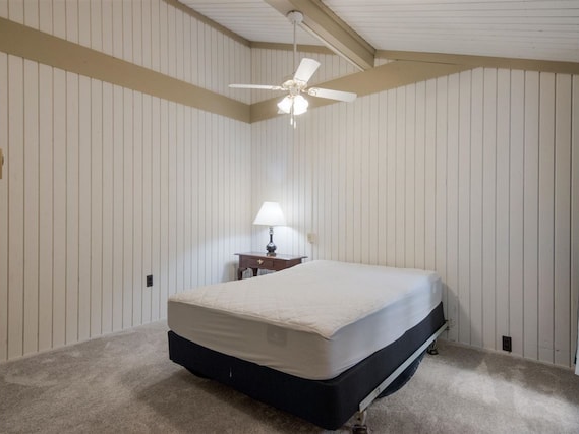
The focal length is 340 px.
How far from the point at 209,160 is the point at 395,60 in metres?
2.33

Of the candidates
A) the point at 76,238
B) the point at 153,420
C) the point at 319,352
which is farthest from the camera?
the point at 76,238

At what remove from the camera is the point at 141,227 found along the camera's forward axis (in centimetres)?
352

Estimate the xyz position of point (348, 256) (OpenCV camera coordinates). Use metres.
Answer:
(0.64, 0.43, 3.70)

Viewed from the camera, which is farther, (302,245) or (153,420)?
(302,245)

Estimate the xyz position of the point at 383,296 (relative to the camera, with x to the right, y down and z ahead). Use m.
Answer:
(0.59, 0.50, 2.15)

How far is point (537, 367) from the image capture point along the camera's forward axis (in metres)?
2.46

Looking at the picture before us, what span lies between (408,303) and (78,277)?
276cm

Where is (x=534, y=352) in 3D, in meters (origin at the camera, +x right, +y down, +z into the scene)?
(1.89, 1.04, 2.58)

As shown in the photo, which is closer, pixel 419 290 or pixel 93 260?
pixel 419 290

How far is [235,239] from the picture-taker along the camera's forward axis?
4.54m

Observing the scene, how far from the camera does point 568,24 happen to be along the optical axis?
6.39 feet

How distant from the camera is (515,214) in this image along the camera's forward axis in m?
2.67

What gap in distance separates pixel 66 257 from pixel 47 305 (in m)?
0.40

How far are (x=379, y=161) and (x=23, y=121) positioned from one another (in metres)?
3.06

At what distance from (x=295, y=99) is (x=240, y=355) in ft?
6.03

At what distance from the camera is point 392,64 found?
332 cm

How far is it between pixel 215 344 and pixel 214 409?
362mm

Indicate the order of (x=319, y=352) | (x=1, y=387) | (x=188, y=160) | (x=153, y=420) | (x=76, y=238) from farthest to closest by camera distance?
(x=188, y=160)
(x=76, y=238)
(x=1, y=387)
(x=153, y=420)
(x=319, y=352)

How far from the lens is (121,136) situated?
3.35 meters

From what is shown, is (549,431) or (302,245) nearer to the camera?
(549,431)

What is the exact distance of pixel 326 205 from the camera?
3893mm

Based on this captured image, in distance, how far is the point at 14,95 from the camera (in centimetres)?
270
